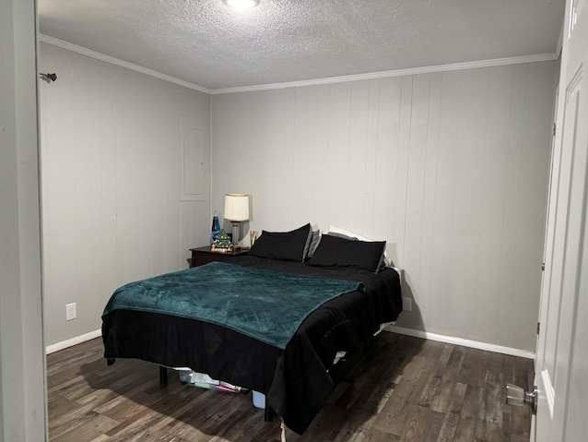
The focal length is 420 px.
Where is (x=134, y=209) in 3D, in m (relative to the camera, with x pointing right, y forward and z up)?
(-1.54, 4.04, 0.12)

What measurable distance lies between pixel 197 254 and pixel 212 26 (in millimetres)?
2388

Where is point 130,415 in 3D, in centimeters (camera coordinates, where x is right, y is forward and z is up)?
(-98, 251, -117)

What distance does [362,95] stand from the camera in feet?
13.5

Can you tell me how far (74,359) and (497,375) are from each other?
3265 mm

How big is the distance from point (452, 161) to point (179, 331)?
2.72 metres

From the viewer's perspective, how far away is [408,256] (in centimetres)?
398

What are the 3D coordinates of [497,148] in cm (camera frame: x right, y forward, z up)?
(173, 357, 62)

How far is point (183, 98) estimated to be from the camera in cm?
456

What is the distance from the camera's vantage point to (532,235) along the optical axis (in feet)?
11.4

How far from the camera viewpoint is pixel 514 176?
352 cm

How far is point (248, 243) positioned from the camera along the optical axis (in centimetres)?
488

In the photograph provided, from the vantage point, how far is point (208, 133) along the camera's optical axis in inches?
195

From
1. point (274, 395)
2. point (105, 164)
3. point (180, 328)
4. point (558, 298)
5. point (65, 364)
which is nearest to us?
point (558, 298)

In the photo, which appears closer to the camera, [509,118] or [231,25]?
[231,25]

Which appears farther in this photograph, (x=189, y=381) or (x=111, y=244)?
(x=111, y=244)

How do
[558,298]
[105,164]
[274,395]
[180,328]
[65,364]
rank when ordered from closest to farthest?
[558,298] < [274,395] < [180,328] < [65,364] < [105,164]

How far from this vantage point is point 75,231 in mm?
3527

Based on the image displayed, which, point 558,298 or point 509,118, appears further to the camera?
point 509,118

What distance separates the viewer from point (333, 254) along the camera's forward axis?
12.7ft

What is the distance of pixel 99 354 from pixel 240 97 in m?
3.01

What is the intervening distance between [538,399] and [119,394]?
2.60 m

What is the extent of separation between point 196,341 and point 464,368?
2.11m
